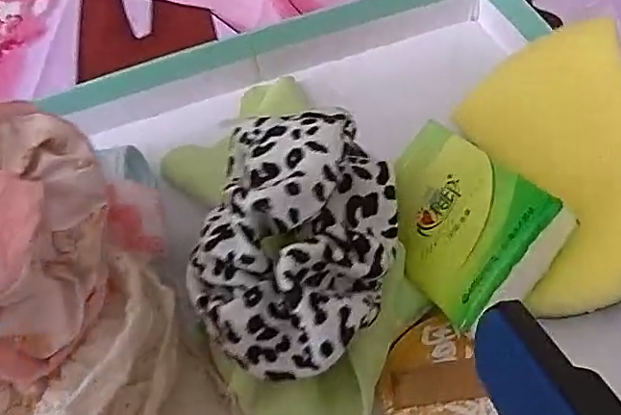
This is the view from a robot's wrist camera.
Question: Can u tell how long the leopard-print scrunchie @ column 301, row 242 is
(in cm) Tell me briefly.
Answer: In real life, the leopard-print scrunchie @ column 301, row 242 is about 7.7 cm long.

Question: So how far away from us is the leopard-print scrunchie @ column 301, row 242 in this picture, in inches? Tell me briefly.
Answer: The leopard-print scrunchie @ column 301, row 242 sits 6.1 in from the camera.

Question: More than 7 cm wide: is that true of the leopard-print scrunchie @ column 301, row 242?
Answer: No

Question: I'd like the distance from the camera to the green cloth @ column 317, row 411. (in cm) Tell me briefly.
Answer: From the viewpoint of this photo, the green cloth @ column 317, row 411 is 15.3 cm away.

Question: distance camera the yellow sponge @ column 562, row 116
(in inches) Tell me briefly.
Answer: The estimated depth of the yellow sponge @ column 562, row 116 from the camera is 7.0 in.

